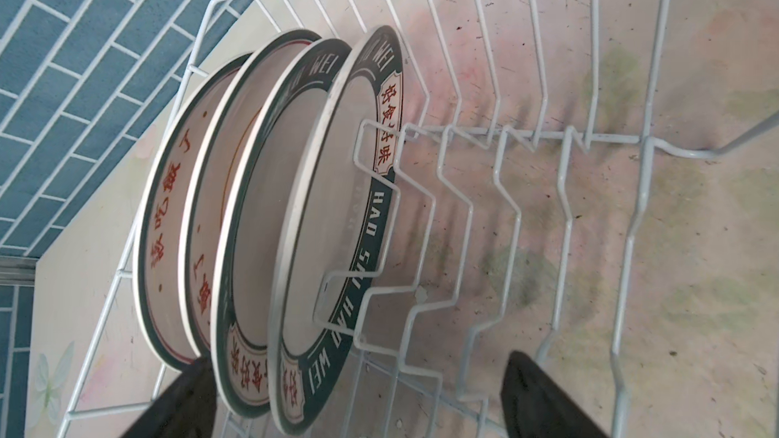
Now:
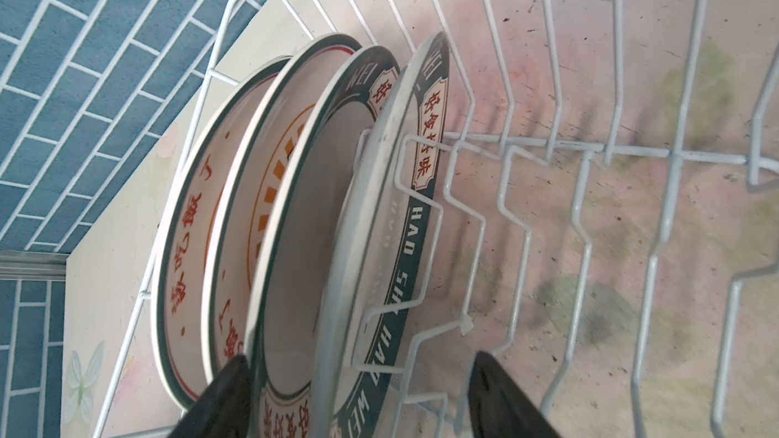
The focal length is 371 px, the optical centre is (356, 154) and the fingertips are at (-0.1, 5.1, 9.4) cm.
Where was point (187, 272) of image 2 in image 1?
[165, 232]
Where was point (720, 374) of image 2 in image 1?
[617, 317]
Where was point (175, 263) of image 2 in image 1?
[154, 224]
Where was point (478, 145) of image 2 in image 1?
[433, 137]
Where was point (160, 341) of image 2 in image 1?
[141, 300]
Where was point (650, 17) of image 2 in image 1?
[575, 26]
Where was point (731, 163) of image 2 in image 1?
[630, 142]
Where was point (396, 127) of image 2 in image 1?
[339, 89]
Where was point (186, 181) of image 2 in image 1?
[166, 150]
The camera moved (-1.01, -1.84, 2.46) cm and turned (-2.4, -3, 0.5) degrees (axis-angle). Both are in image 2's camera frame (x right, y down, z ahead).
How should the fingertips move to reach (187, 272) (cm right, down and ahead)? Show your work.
Same point in image 1: (165, 232)
Lens distortion: small
Without the rotation = (165, 232) rotated by (2.4, 3, -0.5) degrees = (191, 216)
Disparity in y = 216 - 272 = -56 px
Pixels from centre = 216 - 154 = 62 px
Depth = (focal length × move down - pixels from centre × move ahead) / disparity = (371 × (-1.84) - 62 × 2.46) / (-56) = (-682.64 - 152.52) / (-56) = -835.16 / (-56) = 14.9 cm
Right of the camera ≈ -6.8 cm
Down from the camera ≈ 4.3 cm
Offset = (right, down, depth) - fingertips = (-6.8, 4.3, 14.9) - (-0.1, 5.1, 9.4) = (-6.7, -0.8, 5.5) cm
Between the fingers? no
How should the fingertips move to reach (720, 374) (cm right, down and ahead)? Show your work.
Same point in image 1: (617, 317)
Lens distortion: small
Without the rotation = (617, 317) rotated by (2.4, 3, -0.5) degrees = (644, 302)
Disparity in x = 644 - 720 = -76 px
Pixels from centre = 644 - 356 = 288 px
Depth = (focal length × move right - pixels from centre × move ahead) / disparity = (371 × (-1.01) - 288 × 2.46) / (-76) = (-374.71 - 708.48) / (-76) = -1083.19 / (-76) = 14.3 cm
Right of the camera ≈ 14.1 cm
Down from the camera ≈ 7.9 cm
Offset = (right, down, depth) - fingertips = (14.1, 7.9, 14.3) - (-0.1, 5.1, 9.4) = (14.2, 2.8, 4.9) cm
Between the fingers? no
